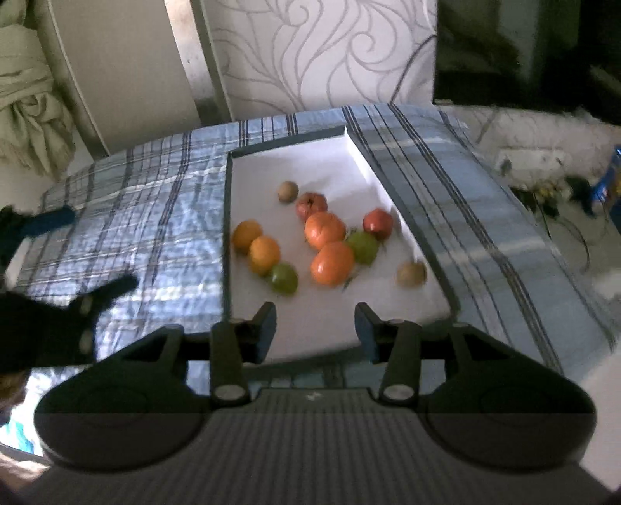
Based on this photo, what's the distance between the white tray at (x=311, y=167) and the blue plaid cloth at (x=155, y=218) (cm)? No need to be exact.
Approx. 23 cm
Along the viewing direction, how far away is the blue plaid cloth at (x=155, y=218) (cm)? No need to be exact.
Approx. 37 cm
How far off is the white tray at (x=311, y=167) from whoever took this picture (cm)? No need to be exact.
Approx. 39 cm
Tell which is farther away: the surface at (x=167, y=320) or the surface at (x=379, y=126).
The surface at (x=379, y=126)
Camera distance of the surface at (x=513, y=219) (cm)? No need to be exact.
Approx. 30 cm
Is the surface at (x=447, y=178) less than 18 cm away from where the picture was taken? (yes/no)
No
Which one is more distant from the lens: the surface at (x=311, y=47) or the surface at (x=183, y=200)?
The surface at (x=311, y=47)
